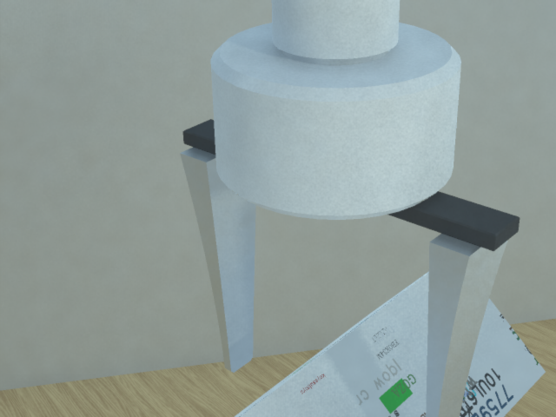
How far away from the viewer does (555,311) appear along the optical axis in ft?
11.46

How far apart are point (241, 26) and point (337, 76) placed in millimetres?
2570

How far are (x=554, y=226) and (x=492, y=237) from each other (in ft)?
10.74

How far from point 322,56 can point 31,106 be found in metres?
2.45

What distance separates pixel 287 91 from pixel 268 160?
24 millimetres

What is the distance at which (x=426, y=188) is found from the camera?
291 millimetres

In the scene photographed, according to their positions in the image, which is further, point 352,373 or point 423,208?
point 352,373

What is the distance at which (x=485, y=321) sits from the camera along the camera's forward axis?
411 millimetres

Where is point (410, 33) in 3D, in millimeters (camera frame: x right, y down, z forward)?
(46, -60, 314)

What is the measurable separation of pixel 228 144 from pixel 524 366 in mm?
194

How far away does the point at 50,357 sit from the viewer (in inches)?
109.50

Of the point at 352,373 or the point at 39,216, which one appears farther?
the point at 39,216

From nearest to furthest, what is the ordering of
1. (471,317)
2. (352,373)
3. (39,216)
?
(471,317) < (352,373) < (39,216)

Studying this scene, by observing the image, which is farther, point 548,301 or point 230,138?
point 548,301

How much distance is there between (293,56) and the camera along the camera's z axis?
28.8cm

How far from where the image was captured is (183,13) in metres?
2.71

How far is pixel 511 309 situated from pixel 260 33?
3.25 meters

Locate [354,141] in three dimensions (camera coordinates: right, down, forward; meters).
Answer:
(0.023, -0.020, 0.271)

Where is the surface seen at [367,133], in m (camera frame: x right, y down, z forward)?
(0.026, -0.022, 0.271)

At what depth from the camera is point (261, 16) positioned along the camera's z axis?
2.81m

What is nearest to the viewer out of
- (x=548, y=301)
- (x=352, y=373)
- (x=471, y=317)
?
(x=471, y=317)

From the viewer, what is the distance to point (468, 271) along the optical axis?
11.14 inches

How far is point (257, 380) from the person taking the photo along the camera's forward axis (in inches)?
112.40
